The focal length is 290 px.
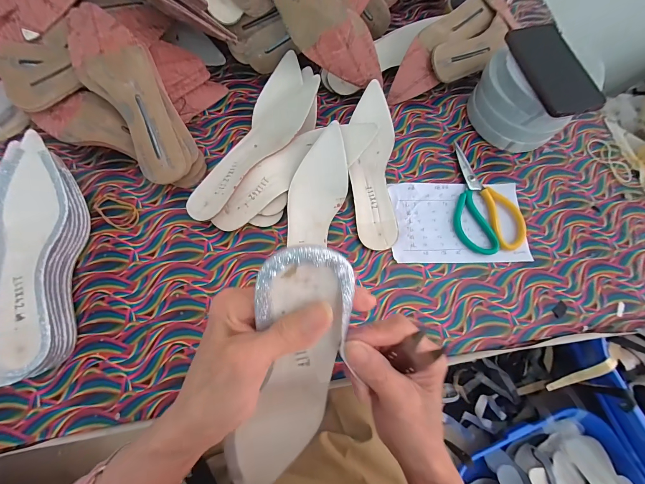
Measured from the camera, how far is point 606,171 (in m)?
0.494

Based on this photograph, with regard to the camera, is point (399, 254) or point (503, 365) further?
point (503, 365)

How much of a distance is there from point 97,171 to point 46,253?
17.2cm

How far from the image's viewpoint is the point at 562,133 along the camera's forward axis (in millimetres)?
515

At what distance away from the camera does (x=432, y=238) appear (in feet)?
1.424

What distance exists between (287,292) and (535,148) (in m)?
0.540

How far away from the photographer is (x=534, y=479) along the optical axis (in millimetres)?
770

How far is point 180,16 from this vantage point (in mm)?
417

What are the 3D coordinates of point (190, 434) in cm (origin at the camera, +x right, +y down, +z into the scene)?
(-8.1, 11.8, 17.7)

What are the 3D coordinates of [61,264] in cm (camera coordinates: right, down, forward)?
(-32.2, 2.8, 35.8)

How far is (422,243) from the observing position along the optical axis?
1.412 feet

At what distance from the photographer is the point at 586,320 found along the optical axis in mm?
403

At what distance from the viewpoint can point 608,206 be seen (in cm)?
46.8

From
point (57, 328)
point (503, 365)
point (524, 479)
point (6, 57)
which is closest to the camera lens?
point (57, 328)

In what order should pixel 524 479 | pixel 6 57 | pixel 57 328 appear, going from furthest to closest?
pixel 524 479, pixel 6 57, pixel 57 328

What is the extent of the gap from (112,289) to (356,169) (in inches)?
15.24

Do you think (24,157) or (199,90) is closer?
(24,157)

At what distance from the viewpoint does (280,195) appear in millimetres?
426

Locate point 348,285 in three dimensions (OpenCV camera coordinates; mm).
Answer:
(16, 27, 180)

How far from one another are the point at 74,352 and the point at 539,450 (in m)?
1.185

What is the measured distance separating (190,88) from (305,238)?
0.323 m

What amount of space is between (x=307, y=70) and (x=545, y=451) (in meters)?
1.211
